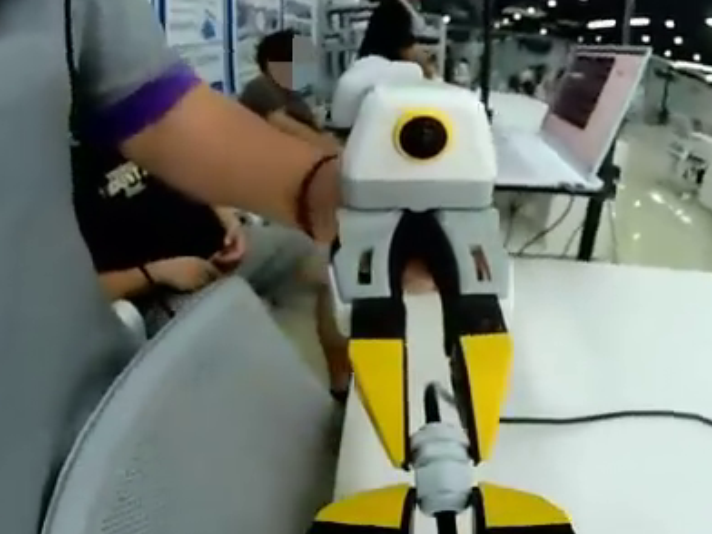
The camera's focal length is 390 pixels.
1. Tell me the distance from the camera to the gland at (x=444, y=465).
4.0 in.
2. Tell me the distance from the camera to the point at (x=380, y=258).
7.1 in.
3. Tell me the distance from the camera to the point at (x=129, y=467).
7.5 in.
